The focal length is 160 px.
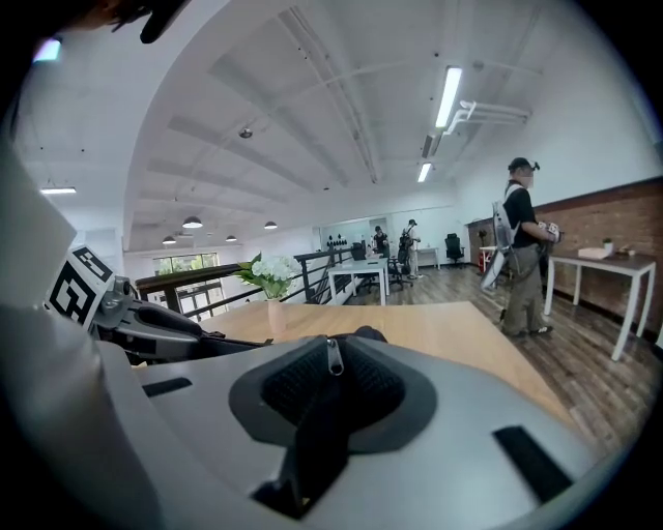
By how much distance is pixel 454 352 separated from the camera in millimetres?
277

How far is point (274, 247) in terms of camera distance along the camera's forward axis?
6135 mm

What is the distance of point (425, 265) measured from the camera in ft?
15.399

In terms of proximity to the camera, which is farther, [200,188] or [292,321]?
[200,188]

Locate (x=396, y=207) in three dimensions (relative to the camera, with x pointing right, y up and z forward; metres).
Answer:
(2.211, 1.908, 5.126)

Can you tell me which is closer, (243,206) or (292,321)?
(292,321)

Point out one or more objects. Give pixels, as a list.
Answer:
- person [523, 249]

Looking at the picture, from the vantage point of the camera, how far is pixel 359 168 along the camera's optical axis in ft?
14.681

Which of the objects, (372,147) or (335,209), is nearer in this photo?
(372,147)

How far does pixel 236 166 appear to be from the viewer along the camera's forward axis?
342.0 cm

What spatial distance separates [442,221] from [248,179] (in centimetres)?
637.4

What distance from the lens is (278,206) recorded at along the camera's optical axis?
634.3cm

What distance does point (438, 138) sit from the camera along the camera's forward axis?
1982mm

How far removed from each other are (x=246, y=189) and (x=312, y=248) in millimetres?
3127

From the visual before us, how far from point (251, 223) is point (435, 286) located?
747.3cm

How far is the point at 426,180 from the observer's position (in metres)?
4.517

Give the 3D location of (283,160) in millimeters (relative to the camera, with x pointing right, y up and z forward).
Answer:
(-1367, 2755, 3733)

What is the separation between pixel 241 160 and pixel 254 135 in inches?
39.78
